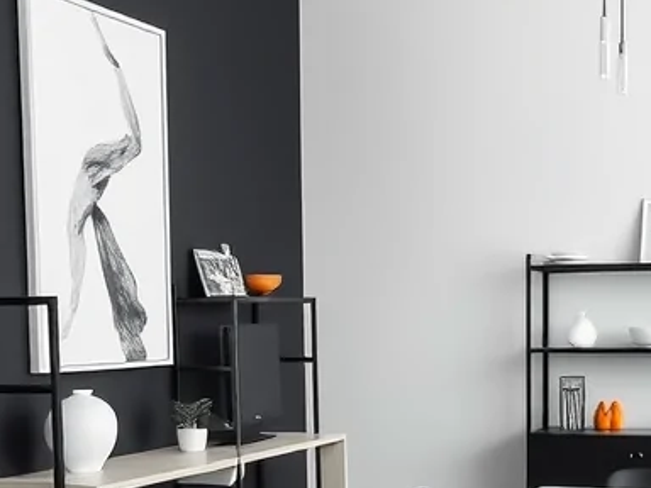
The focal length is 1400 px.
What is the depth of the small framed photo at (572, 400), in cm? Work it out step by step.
Endpoints: (572, 376), (572, 432)
Actual size ≈ 28.9 cm
Apparent size = 432 - 376 = 56 px
Distance from the camera = focal length × actual size / apparent size = 1400 × 28.9 / 56 = 722.5 cm
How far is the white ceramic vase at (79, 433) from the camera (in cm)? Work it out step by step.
Endpoints: (81, 389), (81, 477)
Actual size ≈ 31.9 cm
Apparent size = 477 - 389 = 88 px
Distance from the camera = focal length × actual size / apparent size = 1400 × 31.9 / 88 = 507.5 cm
